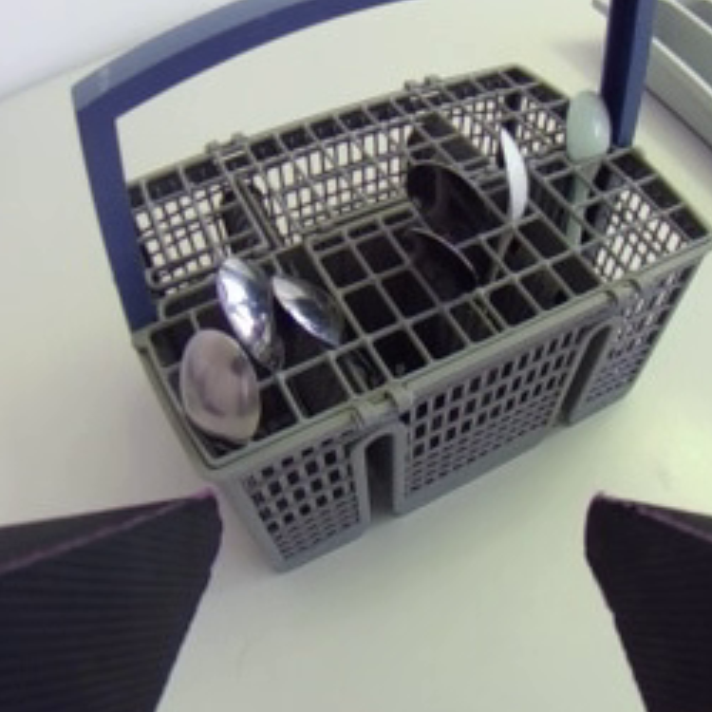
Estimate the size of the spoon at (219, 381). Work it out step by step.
Physical size ≈ 3.0 cm
Opposite edges: (219, 331), (219, 437)
Size in the image = 437 − 331 = 106 px
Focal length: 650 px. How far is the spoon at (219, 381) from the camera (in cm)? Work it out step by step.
Distance = focal length × physical size ÷ size in the image = 650 × 3.0 ÷ 106 = 18.4 cm
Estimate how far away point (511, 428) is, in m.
0.272
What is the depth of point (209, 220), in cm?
25.0
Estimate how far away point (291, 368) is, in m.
0.196
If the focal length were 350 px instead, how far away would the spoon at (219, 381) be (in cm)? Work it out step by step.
Distance = focal length × physical size ÷ size in the image = 350 × 3.0 ÷ 106 = 9.9 cm
